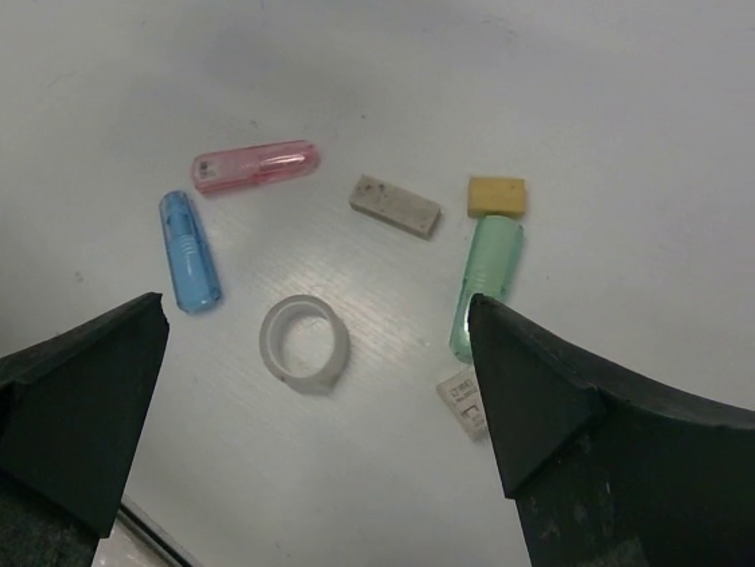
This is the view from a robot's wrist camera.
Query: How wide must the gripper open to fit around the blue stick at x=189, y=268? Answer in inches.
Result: My estimate is 1.1 in.
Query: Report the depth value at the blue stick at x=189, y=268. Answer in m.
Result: I'd say 0.332 m.
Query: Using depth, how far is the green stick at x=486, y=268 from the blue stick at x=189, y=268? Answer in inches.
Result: The distance is about 7.1 in.
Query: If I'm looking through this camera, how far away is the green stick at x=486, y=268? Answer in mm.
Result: The depth is 300 mm.
